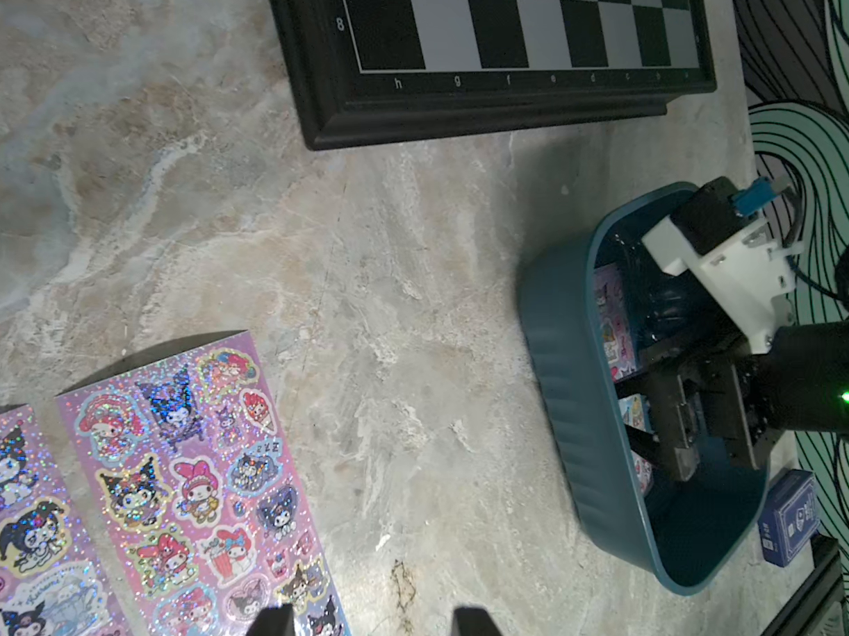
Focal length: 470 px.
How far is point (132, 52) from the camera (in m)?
0.215
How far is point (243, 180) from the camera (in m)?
0.237
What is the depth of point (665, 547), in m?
0.347
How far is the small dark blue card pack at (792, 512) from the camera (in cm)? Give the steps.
True size ≈ 10.5 cm
Edge pixels: (774, 564), (807, 471)
Size in pixels = √((807 - 774)² + (564 - 471)²) = 99 px
Depth = focal length × true size / size in pixels = 470 × 10.5 / 99 = 49.8 cm
